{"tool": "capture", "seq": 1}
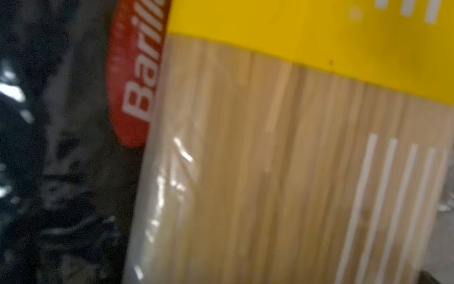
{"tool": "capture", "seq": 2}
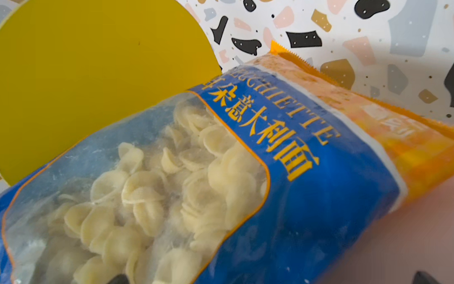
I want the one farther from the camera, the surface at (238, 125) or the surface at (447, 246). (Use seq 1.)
The surface at (447, 246)
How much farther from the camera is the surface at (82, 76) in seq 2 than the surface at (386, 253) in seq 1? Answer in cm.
17.2 cm
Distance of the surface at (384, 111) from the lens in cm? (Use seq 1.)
5.8 cm
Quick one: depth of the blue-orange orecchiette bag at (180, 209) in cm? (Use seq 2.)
13.8 cm
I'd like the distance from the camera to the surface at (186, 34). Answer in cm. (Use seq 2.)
28.1 cm
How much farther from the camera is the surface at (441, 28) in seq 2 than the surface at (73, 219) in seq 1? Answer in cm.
18.9 cm
